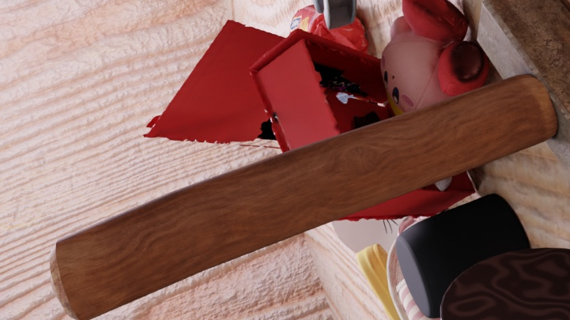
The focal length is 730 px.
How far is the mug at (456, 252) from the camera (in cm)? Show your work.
Edge pixels: (406, 284), (510, 206)
Real size ≈ 11.5 cm
Size in pixels = √((510 - 406)² + (284 - 206)²) = 130 px
Depth = focal length · real size / size in pixels = 730 · 11.5 / 130 = 64.6 cm
